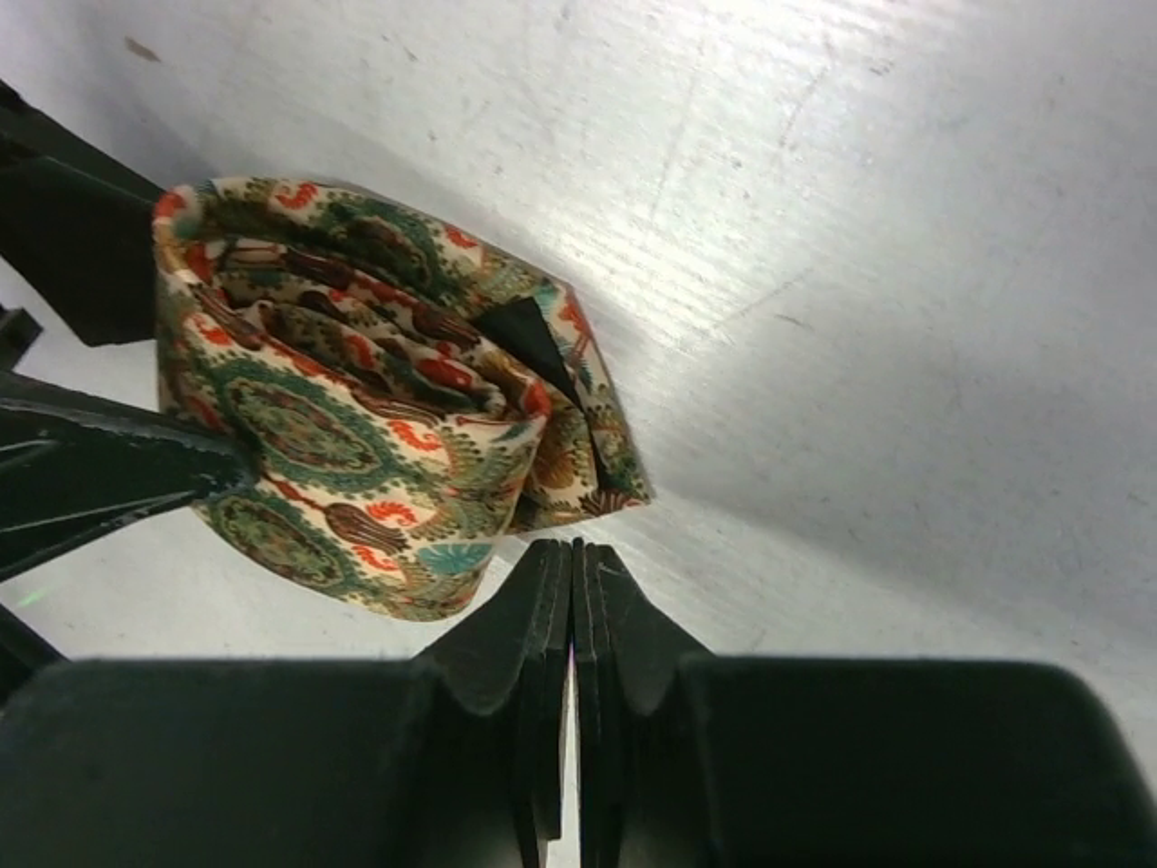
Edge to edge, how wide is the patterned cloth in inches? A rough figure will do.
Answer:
3
